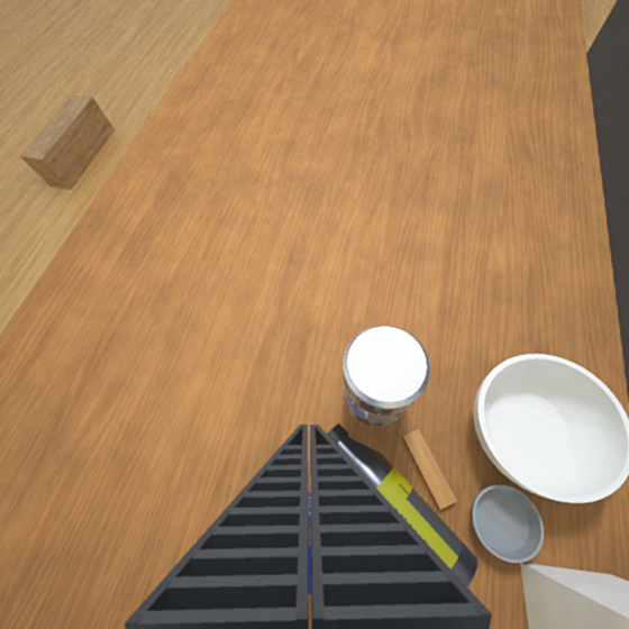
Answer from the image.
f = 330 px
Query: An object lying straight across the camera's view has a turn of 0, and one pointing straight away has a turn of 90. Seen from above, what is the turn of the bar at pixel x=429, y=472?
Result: Roughly 67 degrees
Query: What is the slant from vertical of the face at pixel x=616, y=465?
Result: Roughly 5 degrees
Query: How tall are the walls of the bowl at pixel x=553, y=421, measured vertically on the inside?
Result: Roughly 5 cm
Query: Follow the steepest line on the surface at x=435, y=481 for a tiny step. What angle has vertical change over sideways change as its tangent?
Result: Roughly 1 degree
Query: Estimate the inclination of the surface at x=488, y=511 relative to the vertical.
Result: Roughly 90 degrees
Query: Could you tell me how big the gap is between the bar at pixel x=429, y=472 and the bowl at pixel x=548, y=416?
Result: Roughly 5 cm
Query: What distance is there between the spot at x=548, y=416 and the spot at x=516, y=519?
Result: Roughly 10 cm
